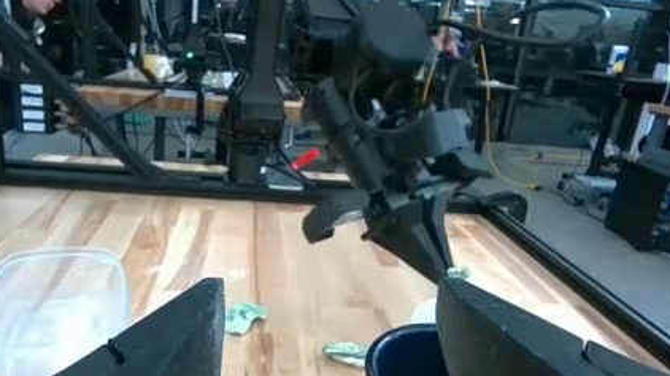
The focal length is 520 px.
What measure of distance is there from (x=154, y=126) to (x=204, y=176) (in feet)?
3.074

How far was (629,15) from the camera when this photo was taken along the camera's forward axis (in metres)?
4.311

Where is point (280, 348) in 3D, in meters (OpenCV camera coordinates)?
(-0.044, 0.127, 0.400)

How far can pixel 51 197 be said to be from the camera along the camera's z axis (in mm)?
653

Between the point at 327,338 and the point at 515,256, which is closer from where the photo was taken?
the point at 327,338

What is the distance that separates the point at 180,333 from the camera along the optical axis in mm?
74

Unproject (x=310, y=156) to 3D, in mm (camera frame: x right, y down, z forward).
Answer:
(-39, -47, 778)

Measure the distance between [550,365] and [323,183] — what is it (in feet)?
2.390

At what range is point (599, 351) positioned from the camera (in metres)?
0.074

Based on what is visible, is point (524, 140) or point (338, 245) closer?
point (338, 245)

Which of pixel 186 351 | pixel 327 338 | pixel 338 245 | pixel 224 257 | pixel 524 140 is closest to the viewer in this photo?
pixel 186 351

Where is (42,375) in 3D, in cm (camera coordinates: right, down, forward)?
(-18.7, 11.9, 30.7)

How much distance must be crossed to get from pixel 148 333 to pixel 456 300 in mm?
56

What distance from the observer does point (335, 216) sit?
39.0 centimetres

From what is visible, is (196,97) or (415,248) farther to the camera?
(196,97)

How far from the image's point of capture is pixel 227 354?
38.3cm

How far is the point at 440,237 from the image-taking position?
436 mm

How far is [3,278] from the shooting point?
377 millimetres

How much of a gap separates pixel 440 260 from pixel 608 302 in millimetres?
221

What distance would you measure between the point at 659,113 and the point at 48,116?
362.0 cm

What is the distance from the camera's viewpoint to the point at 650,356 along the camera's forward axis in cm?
46.3

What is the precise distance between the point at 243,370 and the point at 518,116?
467.9cm

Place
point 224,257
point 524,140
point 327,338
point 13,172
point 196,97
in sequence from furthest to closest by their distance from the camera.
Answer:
point 524,140, point 196,97, point 13,172, point 224,257, point 327,338
